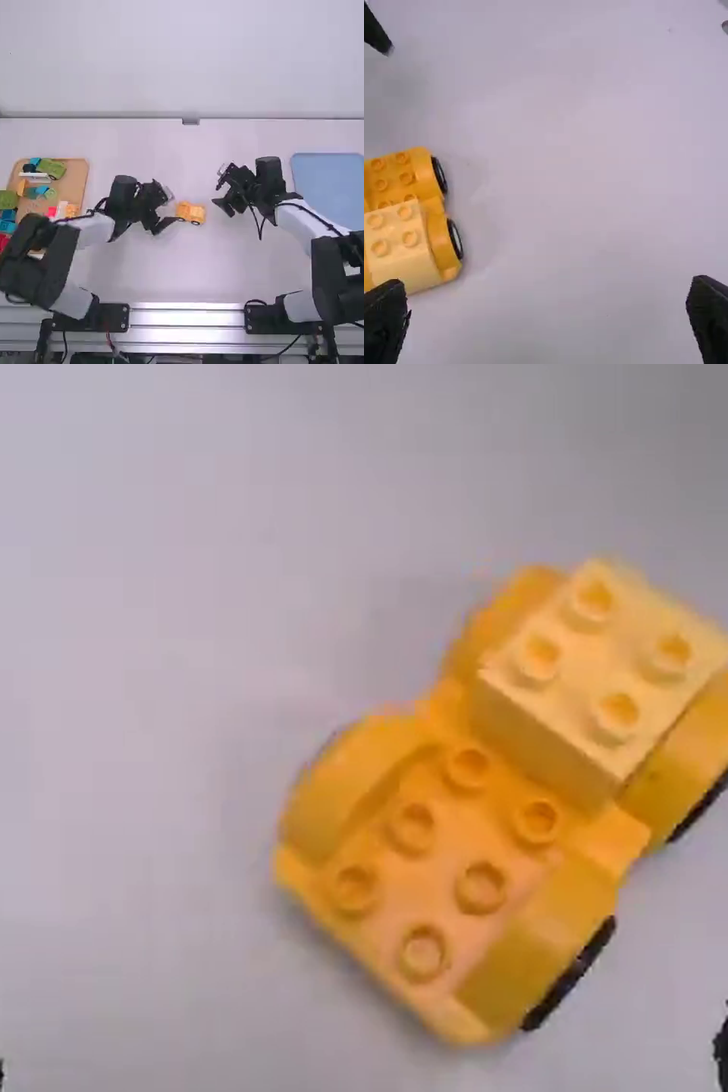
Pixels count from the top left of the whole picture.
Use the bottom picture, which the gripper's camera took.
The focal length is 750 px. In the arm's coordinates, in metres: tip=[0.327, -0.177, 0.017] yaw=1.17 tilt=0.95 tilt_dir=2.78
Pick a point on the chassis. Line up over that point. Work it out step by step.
Chassis: at (427, 879)
Spot straight below the gripper: (376, 1085)
Error right in the image: about 0.011 m
Error up in the image: about 0.033 m
Image right, in the arm's axes = (cos(yaw), sin(yaw)) = (cos(1.17), sin(1.17)) = (0.390, 0.921)
Image up, in the arm's axes = (-sin(yaw), cos(yaw)) = (-0.921, 0.390)
Move = error right * image right + error up * image up = 0.011 * (0.390, 0.921) + 0.033 * (-0.921, 0.390) = (-0.026, 0.023) m
New position = tip + move = (0.327, -0.177) + (-0.026, 0.023) = (0.301, -0.154) m
Length of the move = sqrt((-0.026)^2 + 0.023^2) = 0.035 m
Already lined up (within 0.02 m)? 0.035 >= 0.02, so no
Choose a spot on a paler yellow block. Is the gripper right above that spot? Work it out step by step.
Paler yellow block: at (609, 668)
Spot straight below the gripper: (376, 1085)
Error right in the image: about 0.046 m
Error up in the image: about 0.066 m
Image right, in the arm's axes = (cos(yaw), sin(yaw)) = (cos(1.17), sin(1.17)) = (0.390, 0.921)
Image up, in the arm's axes = (-sin(yaw), cos(yaw)) = (-0.921, 0.390)
Move = error right * image right + error up * image up = 0.046 * (0.390, 0.921) + 0.066 * (-0.921, 0.390) = (-0.043, 0.068) m
New position = tip + move = (0.327, -0.177) + (-0.043, 0.068) = (0.284, -0.109) m
Length of the move = sqrt((-0.043)^2 + 0.068^2) = 0.080 m
Lined up (within 0.02 m)? 0.080 >= 0.02, so no
